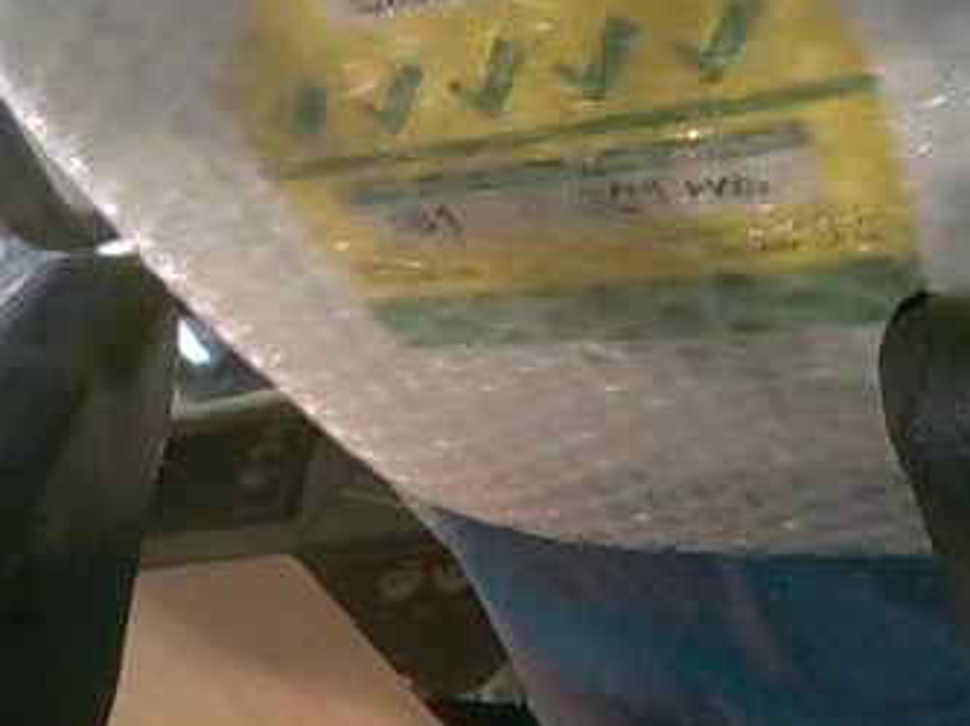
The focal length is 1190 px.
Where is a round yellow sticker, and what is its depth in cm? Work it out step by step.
Pixel: (557, 109)
Opposite edges: (247, 116), (875, 94)
Size in the image = sqrt((875 - 247)^2 + (116 - 94)^2) = 628 px
Real size: about 7.7 cm
Distance = focal length * real size / size in the image = 1190 * 7.7 / 628 = 14.6 cm
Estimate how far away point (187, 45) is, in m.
0.15
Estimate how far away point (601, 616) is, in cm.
27.2
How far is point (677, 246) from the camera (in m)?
0.15
